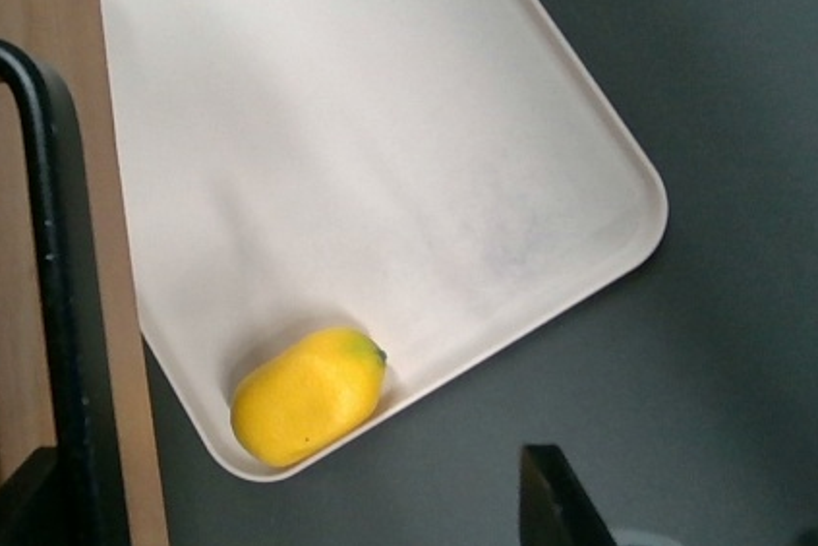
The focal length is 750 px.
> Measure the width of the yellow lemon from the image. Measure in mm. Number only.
48
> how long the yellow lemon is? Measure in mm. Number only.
81
